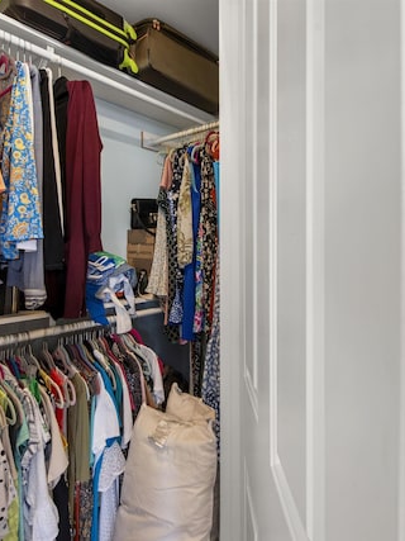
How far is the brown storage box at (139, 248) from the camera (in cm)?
173.5
